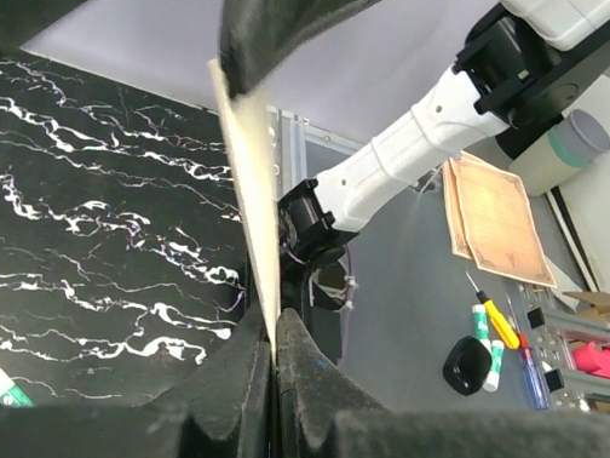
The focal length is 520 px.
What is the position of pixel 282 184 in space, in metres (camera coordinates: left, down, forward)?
(0.034, -0.064, 0.773)

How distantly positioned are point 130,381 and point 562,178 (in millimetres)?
2533

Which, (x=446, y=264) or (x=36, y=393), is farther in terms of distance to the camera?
(x=446, y=264)

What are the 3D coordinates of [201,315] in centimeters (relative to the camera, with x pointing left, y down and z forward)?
(11.9, 10.0, 59.6)

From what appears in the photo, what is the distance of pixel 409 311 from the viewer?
2.491 ft

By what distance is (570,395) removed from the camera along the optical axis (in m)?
0.82

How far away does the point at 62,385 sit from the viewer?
485 millimetres

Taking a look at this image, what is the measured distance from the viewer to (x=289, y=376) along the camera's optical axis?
0.298 ft

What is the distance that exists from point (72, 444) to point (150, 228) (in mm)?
620

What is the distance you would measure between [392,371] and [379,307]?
92mm

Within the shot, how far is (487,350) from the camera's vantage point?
748 millimetres

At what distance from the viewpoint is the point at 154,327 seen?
561mm

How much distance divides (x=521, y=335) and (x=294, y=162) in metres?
0.45

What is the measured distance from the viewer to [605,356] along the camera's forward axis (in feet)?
3.01

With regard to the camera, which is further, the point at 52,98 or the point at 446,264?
the point at 446,264

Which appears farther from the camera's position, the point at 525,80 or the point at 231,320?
the point at 231,320

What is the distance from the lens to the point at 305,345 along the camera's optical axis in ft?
0.35
